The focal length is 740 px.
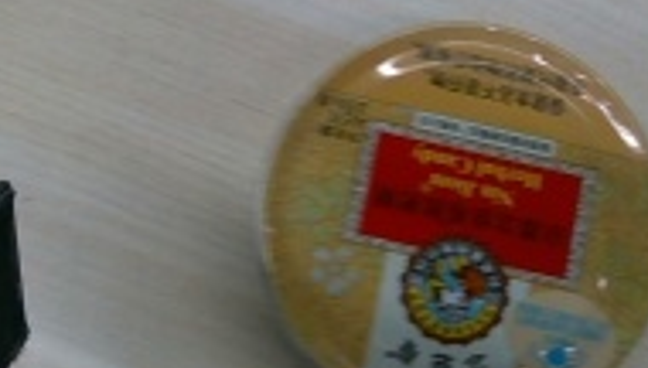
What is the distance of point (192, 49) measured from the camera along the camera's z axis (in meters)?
0.15

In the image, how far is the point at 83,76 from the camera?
0.15m

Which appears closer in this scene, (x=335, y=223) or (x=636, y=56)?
(x=335, y=223)

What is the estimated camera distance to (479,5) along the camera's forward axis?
158 mm

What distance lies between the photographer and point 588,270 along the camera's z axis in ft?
0.43

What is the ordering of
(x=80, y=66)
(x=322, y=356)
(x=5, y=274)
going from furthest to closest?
(x=80, y=66)
(x=322, y=356)
(x=5, y=274)

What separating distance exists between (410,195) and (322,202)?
0.050ft

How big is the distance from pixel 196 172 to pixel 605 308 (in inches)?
3.15

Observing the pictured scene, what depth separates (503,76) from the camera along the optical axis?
13.2 centimetres

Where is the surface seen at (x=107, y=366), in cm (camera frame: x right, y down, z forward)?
(-4.3, 3.6, 14.4)

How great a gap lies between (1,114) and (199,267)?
5.1 centimetres

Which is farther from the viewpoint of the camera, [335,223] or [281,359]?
[281,359]

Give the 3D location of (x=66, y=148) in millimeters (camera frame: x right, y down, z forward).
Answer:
(-52, -7, 146)

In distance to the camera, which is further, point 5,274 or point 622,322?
point 622,322

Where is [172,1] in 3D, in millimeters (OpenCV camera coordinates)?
(-32, -38, 151)

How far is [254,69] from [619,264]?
7.8 cm

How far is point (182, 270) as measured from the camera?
14.7 centimetres

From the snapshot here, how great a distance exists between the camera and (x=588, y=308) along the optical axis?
0.13m

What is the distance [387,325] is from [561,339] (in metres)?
0.03

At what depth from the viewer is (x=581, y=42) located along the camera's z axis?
160 mm

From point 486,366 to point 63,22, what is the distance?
0.345 ft

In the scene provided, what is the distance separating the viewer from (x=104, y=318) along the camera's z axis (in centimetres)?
14.5

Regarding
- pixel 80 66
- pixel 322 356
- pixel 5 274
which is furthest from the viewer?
pixel 80 66
